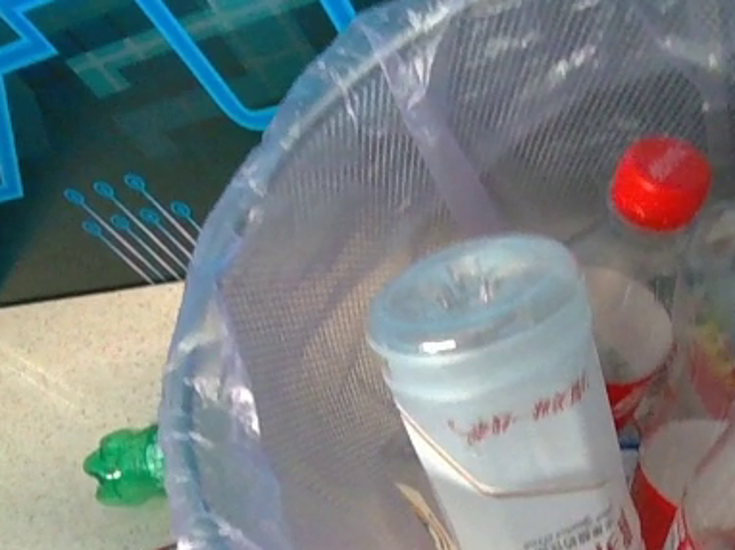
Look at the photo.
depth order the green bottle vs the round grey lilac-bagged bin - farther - The green bottle.
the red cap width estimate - 3.0 centimetres.
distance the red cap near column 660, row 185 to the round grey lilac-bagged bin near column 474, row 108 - 9.4 centimetres.
